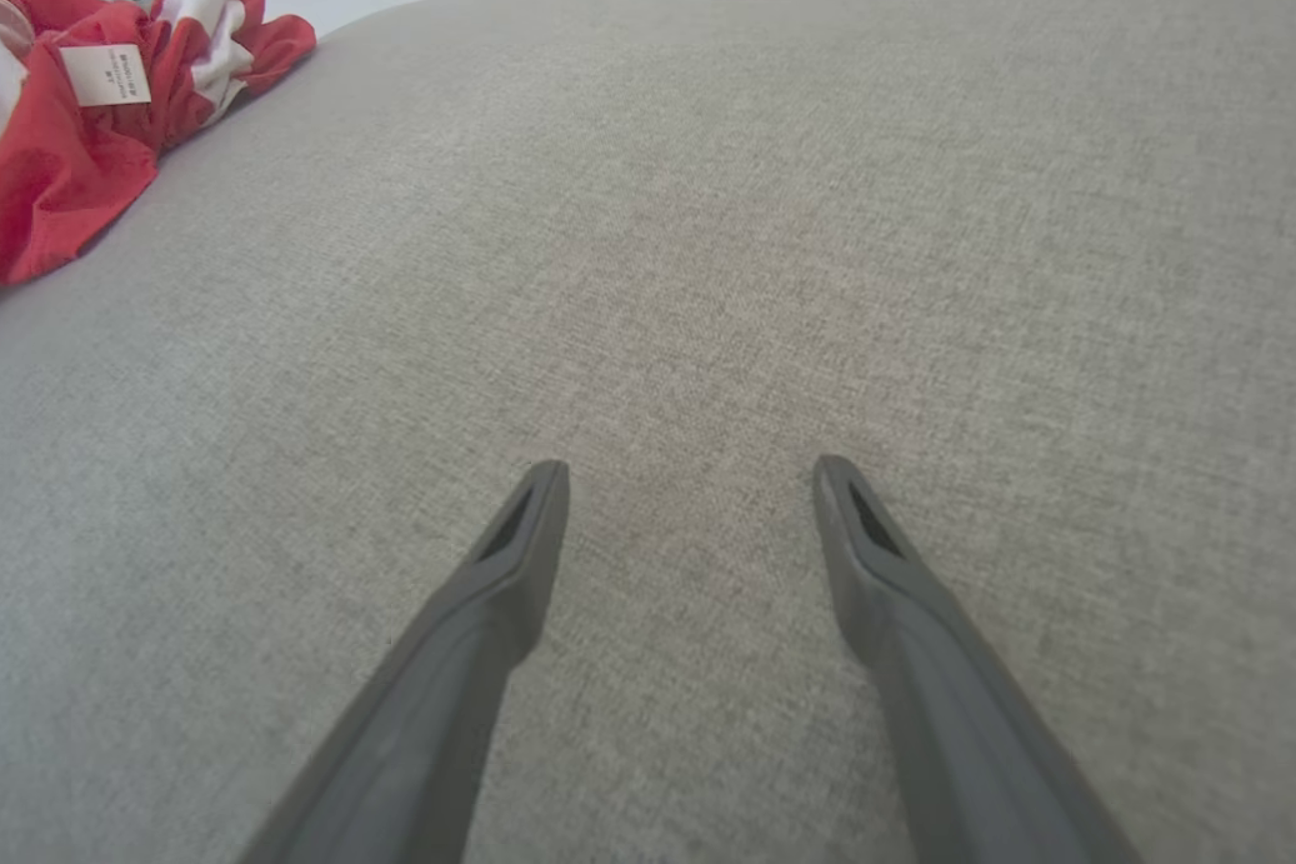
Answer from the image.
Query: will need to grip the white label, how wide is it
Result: Approximately 0.033 m.
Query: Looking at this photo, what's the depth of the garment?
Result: Roughly 0.254 m.
